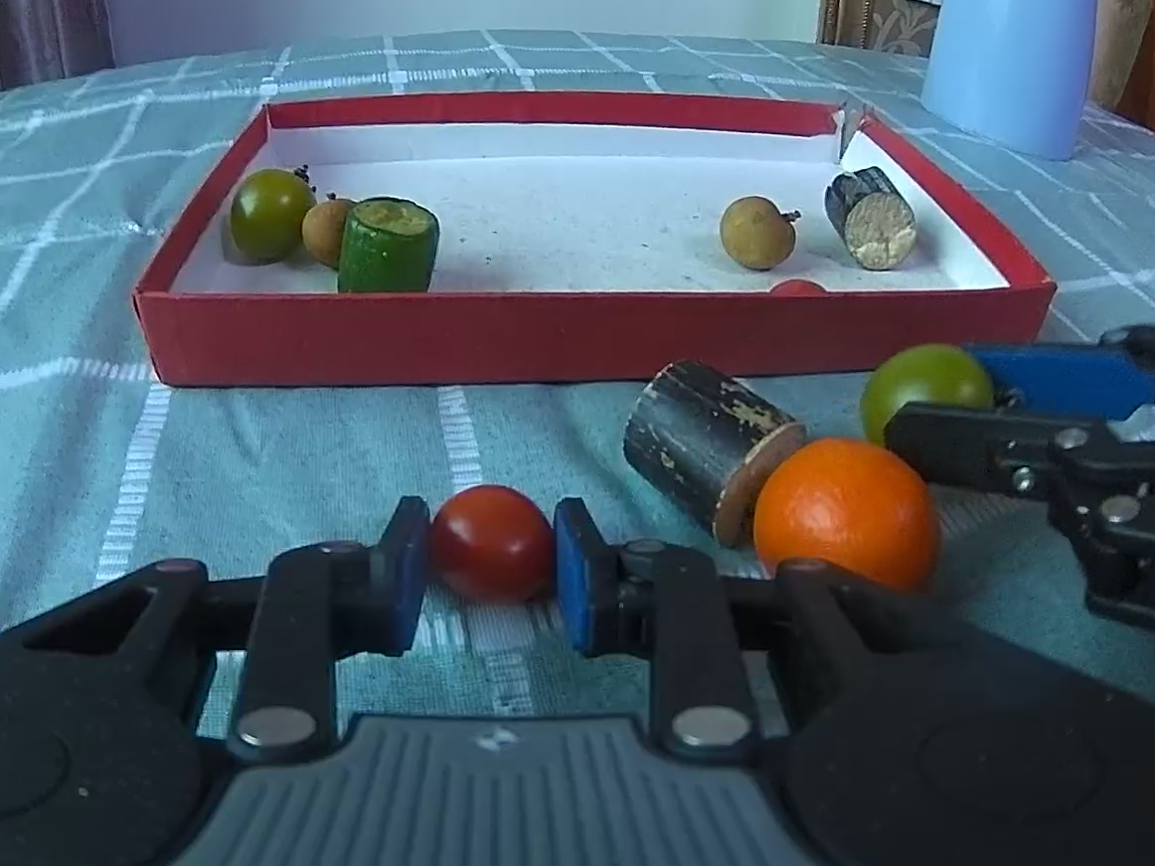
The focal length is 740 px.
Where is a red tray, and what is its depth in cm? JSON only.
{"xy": [578, 209], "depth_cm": 31.7}
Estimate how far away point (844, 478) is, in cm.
13.5
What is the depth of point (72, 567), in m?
0.154
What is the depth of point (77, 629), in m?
0.075
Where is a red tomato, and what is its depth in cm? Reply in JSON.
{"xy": [491, 541], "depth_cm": 14.1}
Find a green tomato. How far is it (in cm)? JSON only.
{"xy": [932, 375], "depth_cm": 15.4}
